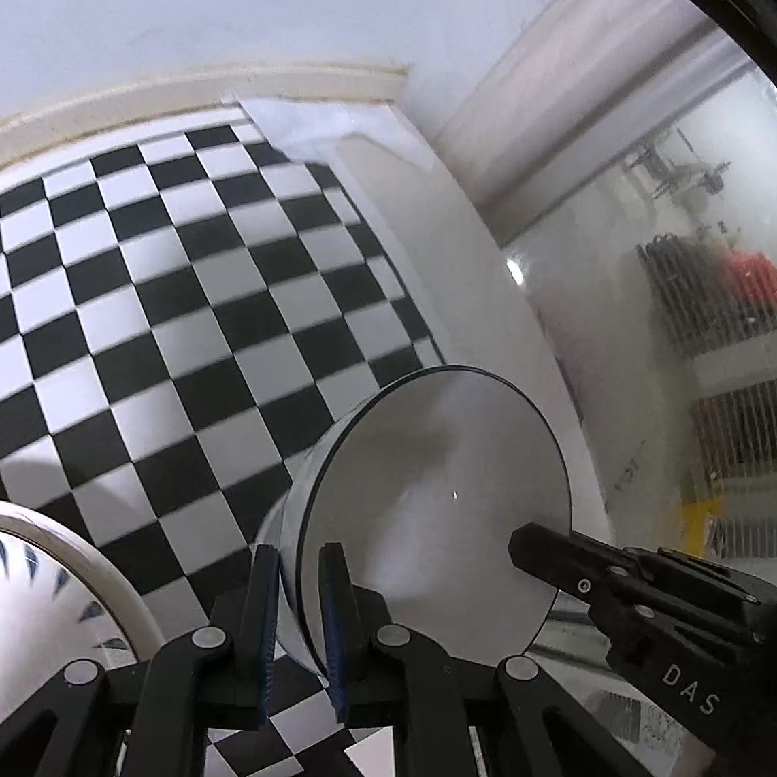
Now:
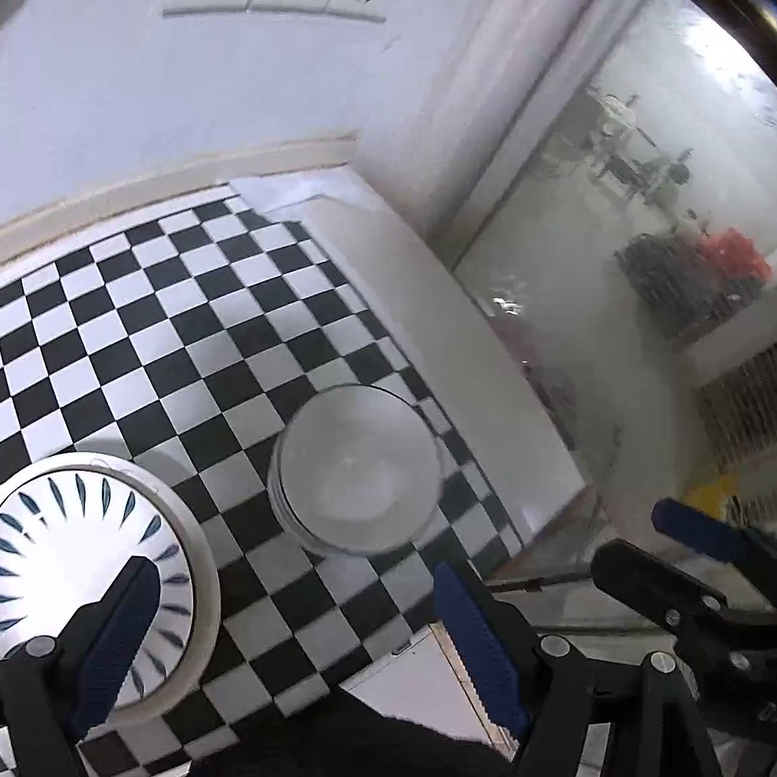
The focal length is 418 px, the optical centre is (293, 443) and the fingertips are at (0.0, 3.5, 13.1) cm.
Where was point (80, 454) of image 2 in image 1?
[0, 500]
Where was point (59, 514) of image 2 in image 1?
out of view
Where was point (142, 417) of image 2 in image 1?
[86, 431]
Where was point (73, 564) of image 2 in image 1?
[5, 631]
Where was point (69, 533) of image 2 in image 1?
out of view
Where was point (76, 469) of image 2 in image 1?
out of view
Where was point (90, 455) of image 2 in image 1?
[11, 505]
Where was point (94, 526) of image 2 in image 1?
[23, 592]
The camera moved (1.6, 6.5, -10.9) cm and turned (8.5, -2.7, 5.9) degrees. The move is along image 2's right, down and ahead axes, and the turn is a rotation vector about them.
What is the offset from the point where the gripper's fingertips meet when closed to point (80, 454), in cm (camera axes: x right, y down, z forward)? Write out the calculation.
In image 1: (0, 500)
Lens distortion: too large to triangulate
Estimated depth ≈ 30.1 cm
Right of the camera ≈ -16.9 cm
Down from the camera ≈ 0.9 cm
Offset = (right, down, depth) - fingertips = (-16.9, 0.9, 30.1) - (0.0, 3.5, 13.1) = (-16.9, -2.6, 17.0) cm
Between the fingers? no
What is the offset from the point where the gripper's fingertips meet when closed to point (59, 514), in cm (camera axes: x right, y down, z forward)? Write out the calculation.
In image 1: out of view, so can't triangulate
Estimated depth ≈ 30.4 cm
Right of the camera ≈ -19.4 cm
Down from the camera ≈ 5.9 cm
Offset = (right, down, depth) - fingertips = (-19.4, 5.9, 30.4) - (0.0, 3.5, 13.1) = (-19.4, 2.4, 17.3) cm
Between the fingers? no
